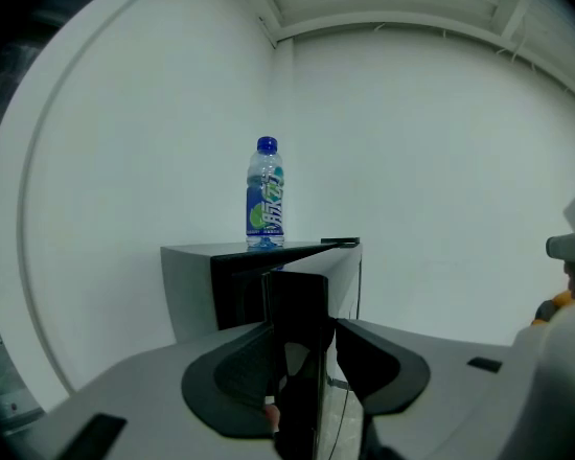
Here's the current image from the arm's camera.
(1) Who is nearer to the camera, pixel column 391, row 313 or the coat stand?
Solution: not in the image
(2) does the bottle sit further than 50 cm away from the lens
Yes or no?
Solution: no
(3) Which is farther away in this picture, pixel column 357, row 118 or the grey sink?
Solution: not in frame
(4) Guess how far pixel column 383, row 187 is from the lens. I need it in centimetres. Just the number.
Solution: 69.7
